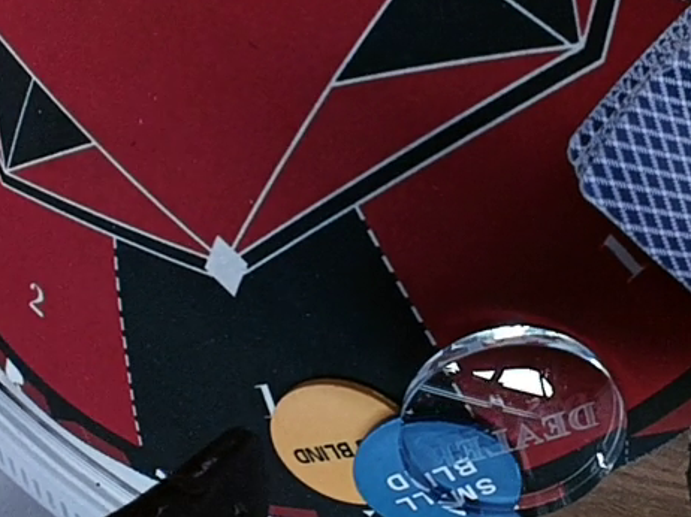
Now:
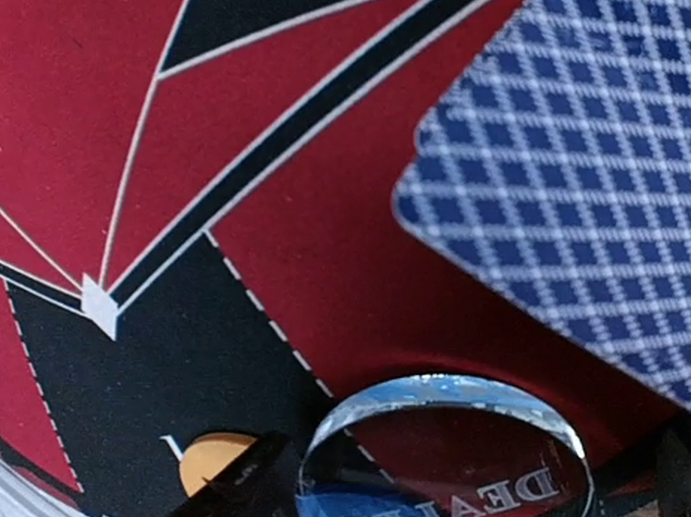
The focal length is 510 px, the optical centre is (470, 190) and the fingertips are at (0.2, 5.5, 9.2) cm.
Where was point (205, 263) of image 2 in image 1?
[348, 233]
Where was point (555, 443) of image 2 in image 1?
[602, 382]
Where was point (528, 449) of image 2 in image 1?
[581, 386]
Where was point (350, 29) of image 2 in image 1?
[497, 74]
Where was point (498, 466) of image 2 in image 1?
[557, 399]
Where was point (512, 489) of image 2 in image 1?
[566, 419]
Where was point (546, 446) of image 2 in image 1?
[595, 384]
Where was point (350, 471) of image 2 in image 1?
[443, 403]
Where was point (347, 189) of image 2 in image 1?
[482, 185]
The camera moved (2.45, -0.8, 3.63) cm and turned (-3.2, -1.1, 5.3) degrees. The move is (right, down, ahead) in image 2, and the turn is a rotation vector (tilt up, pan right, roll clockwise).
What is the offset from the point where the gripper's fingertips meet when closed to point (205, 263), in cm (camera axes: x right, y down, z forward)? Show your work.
Same point in image 1: (348, 233)
Lens distortion: too large to triangulate
Depth by eye ≈ 9.0 cm
Right of the camera ≈ -5.2 cm
Down from the camera ≈ 1.4 cm
Offset = (right, down, depth) - fingertips = (-5.2, 1.4, 9.0) - (0.2, 5.5, 9.2) = (-5.4, -4.1, -0.2) cm
Would the fingertips close on that exact spot? no
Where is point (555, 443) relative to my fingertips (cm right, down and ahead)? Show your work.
Same point in image 1: (602, 382)
Lens distortion: significant, but it mostly cancels in the depth
Without the rotation = (602, 382) rotated by (3.2, 1.1, -5.3) degrees = (626, 338)
Disparity in y = 338 - 443 = -105 px
Pixels from centre = 338 - 190 = 148 px
Depth = (focal length · move down - pixels from centre · move ahead) / disparity = (510 · (-0.8) - 148 · 3.63) / (-105) = (-408 - 537.24) / (-105) = -945.24 / (-105) = 9.0 cm
Right of the camera ≈ 1.7 cm
Down from the camera ≈ 4.9 cm
Offset = (right, down, depth) - fingertips = (1.7, 4.9, 9.0) - (0.2, 5.5, 9.2) = (1.5, -0.6, -0.2) cm
Would the fingertips close on that exact spot? yes
